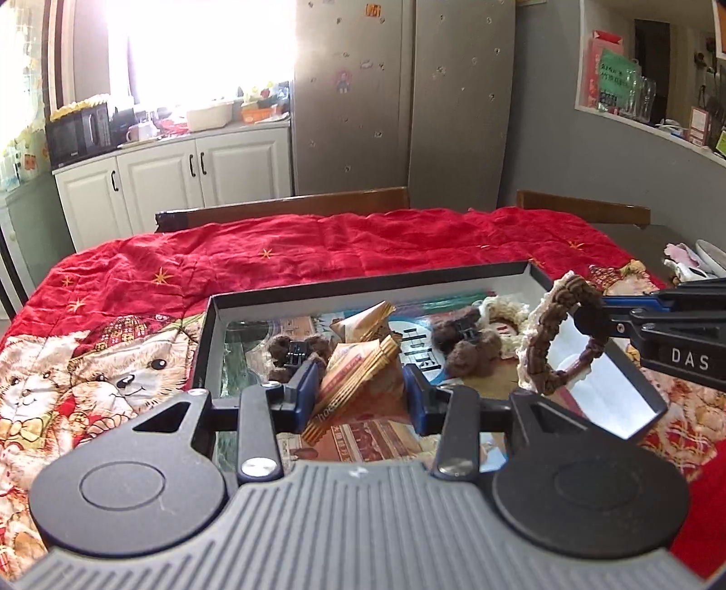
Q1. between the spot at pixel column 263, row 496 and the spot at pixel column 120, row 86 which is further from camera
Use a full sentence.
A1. Of the spot at pixel column 263, row 496 and the spot at pixel column 120, row 86, the camera is farther from the spot at pixel column 120, row 86.

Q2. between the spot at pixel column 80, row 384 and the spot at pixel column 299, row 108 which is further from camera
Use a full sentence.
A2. Of the spot at pixel column 80, row 384 and the spot at pixel column 299, row 108, the camera is farther from the spot at pixel column 299, row 108.

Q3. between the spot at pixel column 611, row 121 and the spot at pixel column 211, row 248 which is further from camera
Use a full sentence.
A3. Of the spot at pixel column 611, row 121 and the spot at pixel column 211, row 248, the camera is farther from the spot at pixel column 611, row 121.

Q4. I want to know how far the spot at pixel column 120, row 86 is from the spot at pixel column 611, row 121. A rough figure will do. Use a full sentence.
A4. From the spot at pixel column 120, row 86 to the spot at pixel column 611, row 121 it is 242 cm.

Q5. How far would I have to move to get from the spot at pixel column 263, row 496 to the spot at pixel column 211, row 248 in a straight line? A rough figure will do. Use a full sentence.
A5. As the crow flies, the spot at pixel column 263, row 496 to the spot at pixel column 211, row 248 is 41 cm.

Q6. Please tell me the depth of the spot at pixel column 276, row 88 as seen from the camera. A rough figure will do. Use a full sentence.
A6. The scene depth at the spot at pixel column 276, row 88 is 148 cm.

